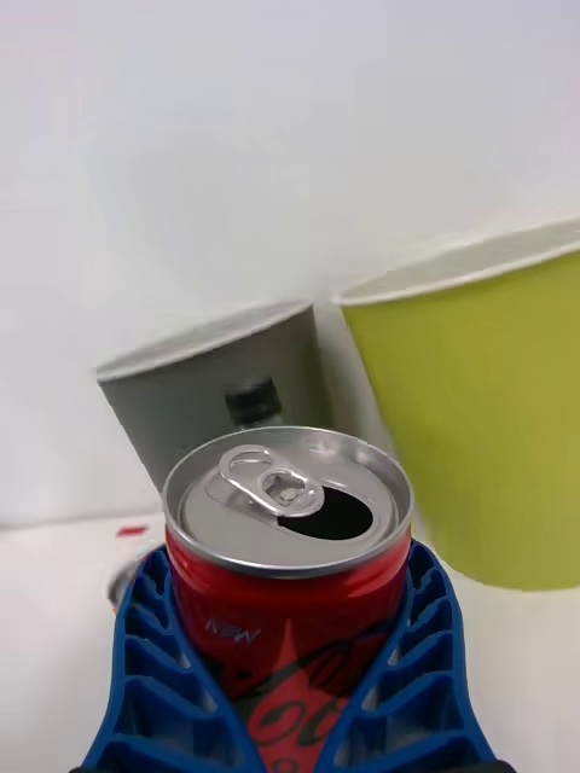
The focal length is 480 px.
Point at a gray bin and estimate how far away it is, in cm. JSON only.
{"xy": [172, 399], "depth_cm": 33.7}
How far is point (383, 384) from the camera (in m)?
0.329
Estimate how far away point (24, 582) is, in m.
0.538
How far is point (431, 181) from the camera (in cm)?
40.1
